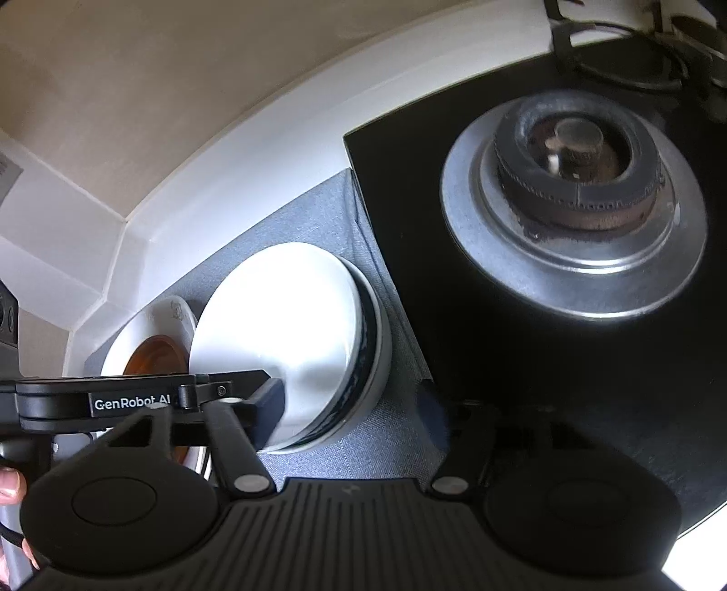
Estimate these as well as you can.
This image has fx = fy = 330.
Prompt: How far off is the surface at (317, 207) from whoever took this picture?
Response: 285 mm.

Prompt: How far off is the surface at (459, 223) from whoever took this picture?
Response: 217 mm.

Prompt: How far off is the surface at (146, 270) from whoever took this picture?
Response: 437 mm.

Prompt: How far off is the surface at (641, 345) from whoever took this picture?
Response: 135 mm.

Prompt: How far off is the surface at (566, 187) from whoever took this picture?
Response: 152 mm.

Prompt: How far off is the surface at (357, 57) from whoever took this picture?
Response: 311 mm.

